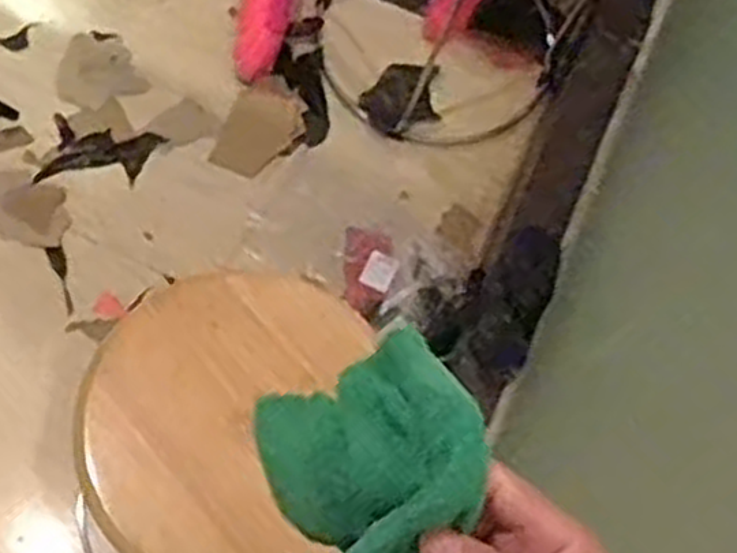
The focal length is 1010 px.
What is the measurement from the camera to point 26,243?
1.306 metres

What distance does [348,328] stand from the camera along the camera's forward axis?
0.879 meters

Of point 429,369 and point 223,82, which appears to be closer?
point 429,369

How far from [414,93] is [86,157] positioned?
1.565 ft

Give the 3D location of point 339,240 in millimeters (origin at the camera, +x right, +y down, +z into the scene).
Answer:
(-44, -46, 1376)

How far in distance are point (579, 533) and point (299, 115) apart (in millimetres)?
1130

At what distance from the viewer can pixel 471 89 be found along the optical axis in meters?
1.542

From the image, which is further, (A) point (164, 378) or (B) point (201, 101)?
(B) point (201, 101)

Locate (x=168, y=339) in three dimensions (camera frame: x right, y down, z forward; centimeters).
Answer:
(-16.9, 5.2, 84.0)

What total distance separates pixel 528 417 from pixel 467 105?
21.25 inches

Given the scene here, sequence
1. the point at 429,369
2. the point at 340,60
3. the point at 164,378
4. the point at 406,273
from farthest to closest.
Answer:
the point at 340,60, the point at 406,273, the point at 164,378, the point at 429,369

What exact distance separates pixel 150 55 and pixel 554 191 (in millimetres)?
590

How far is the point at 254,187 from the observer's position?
140.7 centimetres

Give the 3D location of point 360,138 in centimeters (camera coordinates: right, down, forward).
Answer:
(-1.7, -19.2, 147.1)

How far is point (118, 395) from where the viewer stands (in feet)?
2.685

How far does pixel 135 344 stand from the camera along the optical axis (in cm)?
83.5

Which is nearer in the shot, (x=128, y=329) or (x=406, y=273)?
(x=128, y=329)

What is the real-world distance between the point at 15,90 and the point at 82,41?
12.1 cm

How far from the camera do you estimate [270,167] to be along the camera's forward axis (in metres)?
1.422

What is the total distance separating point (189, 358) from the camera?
0.837 metres

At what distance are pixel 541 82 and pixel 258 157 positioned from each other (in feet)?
1.441

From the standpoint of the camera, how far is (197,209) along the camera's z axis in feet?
4.530

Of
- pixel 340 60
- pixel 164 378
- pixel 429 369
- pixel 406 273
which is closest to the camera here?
pixel 429 369
